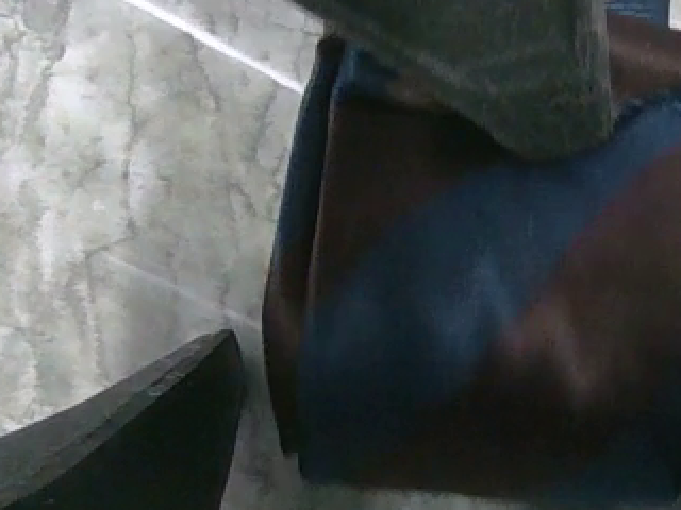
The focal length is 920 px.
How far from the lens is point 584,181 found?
0.361 feet

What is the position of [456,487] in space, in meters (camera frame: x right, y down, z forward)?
(0.015, 0.030, 0.117)

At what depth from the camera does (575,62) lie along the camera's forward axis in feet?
0.335

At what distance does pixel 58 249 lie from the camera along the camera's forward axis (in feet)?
0.560

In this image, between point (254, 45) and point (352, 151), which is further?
point (254, 45)

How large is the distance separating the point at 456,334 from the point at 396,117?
1.09 inches

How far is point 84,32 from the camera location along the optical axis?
0.180 m

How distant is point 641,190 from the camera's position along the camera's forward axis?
4.31 inches

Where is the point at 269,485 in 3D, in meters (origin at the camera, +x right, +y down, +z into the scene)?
(-0.011, 0.038, 0.155)

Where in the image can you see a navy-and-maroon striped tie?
(494,315)

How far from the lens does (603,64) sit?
0.339ft

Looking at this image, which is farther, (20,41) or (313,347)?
(20,41)

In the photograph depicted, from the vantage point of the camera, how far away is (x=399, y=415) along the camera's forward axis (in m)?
0.112

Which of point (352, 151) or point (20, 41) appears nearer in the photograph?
point (352, 151)

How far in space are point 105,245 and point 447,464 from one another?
0.268 feet

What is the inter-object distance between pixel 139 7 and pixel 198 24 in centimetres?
1.2

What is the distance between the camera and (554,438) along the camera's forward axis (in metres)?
0.110

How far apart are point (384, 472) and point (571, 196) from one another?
0.138ft
